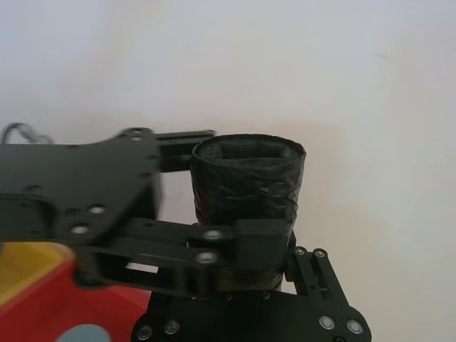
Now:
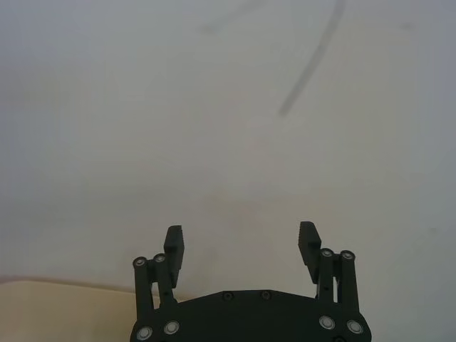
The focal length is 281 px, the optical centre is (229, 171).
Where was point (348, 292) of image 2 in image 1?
on the gripper
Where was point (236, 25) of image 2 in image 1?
out of view
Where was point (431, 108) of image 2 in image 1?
out of view
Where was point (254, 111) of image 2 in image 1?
out of view
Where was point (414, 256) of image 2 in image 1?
out of view
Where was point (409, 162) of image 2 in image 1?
out of view
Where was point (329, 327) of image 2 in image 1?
on the gripper
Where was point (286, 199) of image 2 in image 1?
out of view
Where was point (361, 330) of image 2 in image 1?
on the gripper
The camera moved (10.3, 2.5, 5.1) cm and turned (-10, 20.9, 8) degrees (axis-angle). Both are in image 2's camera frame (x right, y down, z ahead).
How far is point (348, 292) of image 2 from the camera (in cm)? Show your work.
Same point in image 1: it moves with the camera, so can't triangulate
Depth by eye: about 12.6 cm
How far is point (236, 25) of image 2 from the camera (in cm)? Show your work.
Same point in image 1: out of view, so can't triangulate
Depth by eye: about 16.3 cm
